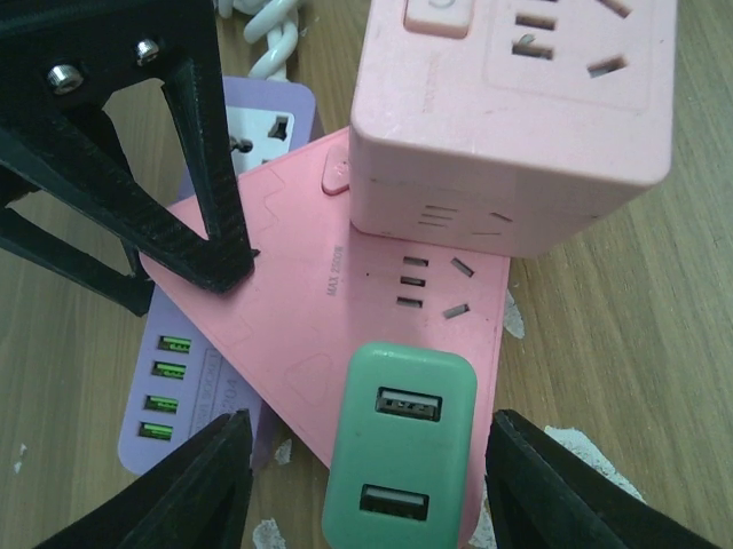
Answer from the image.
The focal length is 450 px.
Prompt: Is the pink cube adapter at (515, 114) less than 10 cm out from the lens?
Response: Yep

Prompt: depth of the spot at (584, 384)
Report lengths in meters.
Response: 0.144 m

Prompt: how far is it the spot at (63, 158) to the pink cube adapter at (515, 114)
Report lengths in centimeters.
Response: 9.2 cm

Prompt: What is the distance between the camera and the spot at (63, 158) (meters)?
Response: 0.093 m

